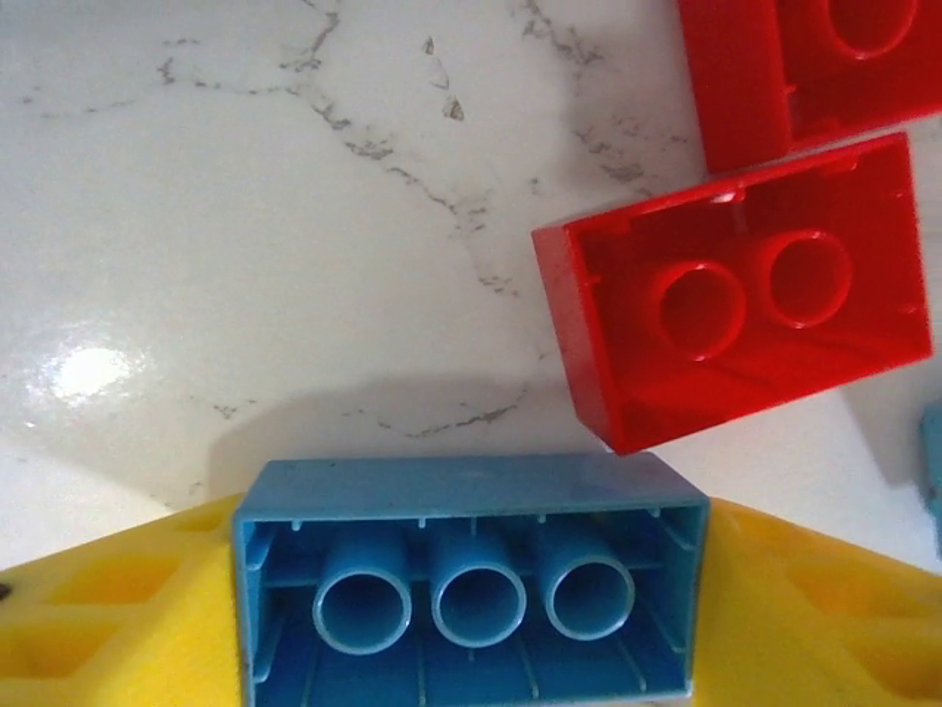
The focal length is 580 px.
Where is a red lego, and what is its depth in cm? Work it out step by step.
Position in the image: (730, 298)
Opposite edges: (715, 181), (775, 404)
Size in pixels = sqrt((775 - 715)**2 + (404 - 181)**2) = 231 px
True size ~ 3.2 cm
Depth = focal length * true size / size in pixels = 580 * 3.2 / 231 = 8.0 cm
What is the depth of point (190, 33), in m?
0.083
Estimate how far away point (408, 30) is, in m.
0.087
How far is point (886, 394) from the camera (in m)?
0.107
